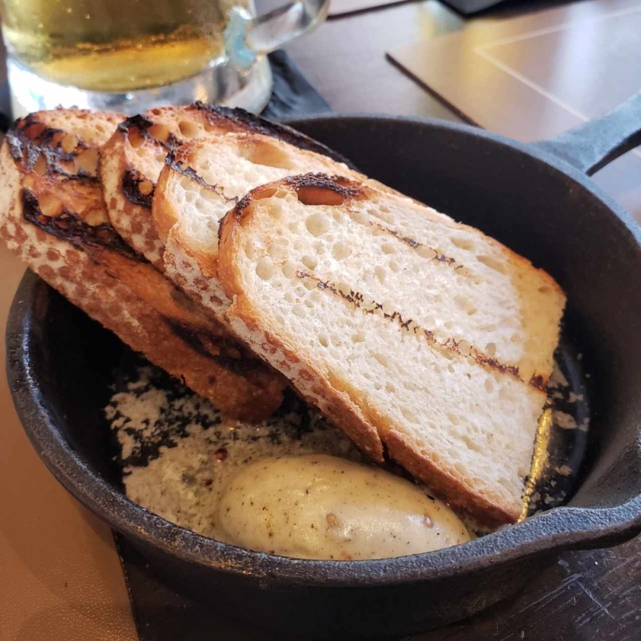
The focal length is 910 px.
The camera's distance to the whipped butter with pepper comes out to 21.8 cm.
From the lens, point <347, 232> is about 25.5 cm away.
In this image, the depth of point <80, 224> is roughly 25.1 cm.
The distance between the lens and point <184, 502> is 24.0 cm.
